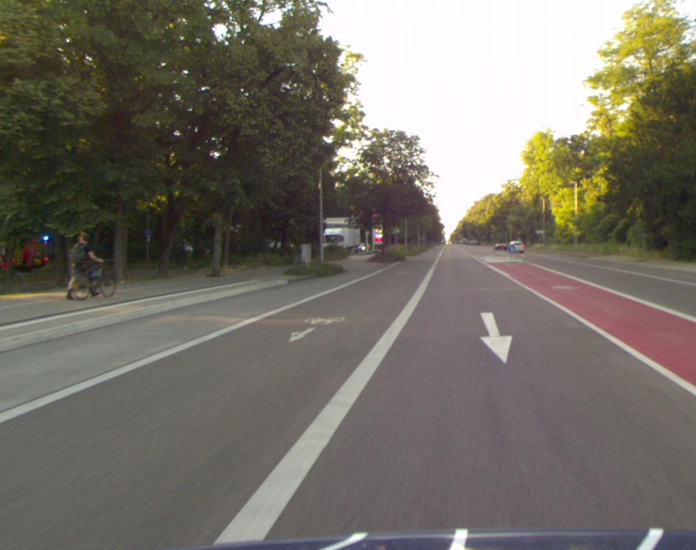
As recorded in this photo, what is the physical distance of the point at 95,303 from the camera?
17350 mm

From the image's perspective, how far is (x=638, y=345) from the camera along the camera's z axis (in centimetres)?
784

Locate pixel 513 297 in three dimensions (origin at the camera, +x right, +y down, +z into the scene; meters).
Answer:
(4.69, 0.65, 15.38)

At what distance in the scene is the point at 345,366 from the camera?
803cm

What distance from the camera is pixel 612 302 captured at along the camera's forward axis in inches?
525

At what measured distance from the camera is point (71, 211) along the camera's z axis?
2350 centimetres

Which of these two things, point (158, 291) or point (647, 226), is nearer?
point (158, 291)

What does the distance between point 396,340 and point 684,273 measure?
2018 cm

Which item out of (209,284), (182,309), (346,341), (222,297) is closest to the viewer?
(346,341)

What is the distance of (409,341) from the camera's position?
9.51m

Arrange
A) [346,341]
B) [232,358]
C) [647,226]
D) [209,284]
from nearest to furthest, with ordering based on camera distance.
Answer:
[232,358], [346,341], [209,284], [647,226]

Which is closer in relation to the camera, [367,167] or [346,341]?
[346,341]

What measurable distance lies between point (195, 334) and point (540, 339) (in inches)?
268

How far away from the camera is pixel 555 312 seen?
11.8m

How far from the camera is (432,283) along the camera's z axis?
2169 cm

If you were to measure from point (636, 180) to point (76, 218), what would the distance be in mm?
27605

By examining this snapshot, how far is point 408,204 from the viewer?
1848 inches

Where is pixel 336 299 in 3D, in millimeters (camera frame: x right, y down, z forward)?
(-117, 725, 17601)

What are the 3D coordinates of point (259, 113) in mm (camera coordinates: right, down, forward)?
(-3260, -6603, 24269)

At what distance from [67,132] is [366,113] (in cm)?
3612

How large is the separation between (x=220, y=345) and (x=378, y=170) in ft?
120

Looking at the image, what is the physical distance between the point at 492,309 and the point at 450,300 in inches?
101

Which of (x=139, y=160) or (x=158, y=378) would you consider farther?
(x=139, y=160)
